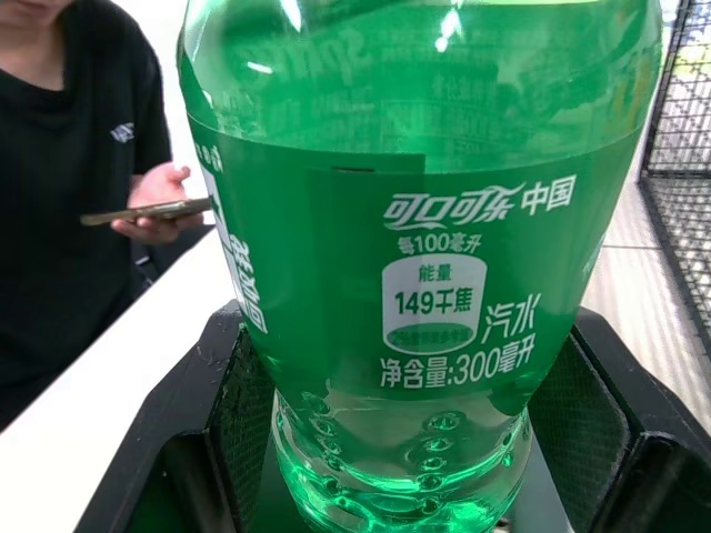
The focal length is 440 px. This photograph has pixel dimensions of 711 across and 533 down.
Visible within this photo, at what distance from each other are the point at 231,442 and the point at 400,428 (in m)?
0.025

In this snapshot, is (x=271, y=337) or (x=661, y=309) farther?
(x=661, y=309)

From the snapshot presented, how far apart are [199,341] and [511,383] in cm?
4.9

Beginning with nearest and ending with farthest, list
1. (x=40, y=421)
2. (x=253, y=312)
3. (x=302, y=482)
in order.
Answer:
(x=253, y=312), (x=302, y=482), (x=40, y=421)

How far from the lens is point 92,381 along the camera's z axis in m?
0.277

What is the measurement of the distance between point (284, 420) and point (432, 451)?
0.027 m

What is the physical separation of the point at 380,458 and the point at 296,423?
16 millimetres

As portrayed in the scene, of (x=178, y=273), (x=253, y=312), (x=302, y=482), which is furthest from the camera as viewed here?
(x=178, y=273)

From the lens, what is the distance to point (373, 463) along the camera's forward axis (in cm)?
7.0

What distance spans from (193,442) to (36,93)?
61.4 centimetres

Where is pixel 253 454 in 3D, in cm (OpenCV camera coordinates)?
(-1.7, 3.1, 7.2)

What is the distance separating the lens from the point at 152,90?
0.661 m

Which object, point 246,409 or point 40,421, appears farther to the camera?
point 40,421

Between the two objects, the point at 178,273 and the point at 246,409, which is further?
the point at 178,273

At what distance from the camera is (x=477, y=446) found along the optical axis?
71 millimetres

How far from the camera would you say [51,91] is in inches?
20.47

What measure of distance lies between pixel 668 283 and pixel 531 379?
26.5 cm

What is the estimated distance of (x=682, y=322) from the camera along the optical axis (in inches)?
9.64

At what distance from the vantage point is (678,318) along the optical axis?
248mm

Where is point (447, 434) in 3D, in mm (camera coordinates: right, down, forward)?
(14, 25, 66)

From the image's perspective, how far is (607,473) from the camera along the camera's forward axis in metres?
0.062

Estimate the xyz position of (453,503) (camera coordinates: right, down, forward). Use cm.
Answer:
(1.7, 4.1, 7.6)

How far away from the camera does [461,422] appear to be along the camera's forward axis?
6.5 centimetres
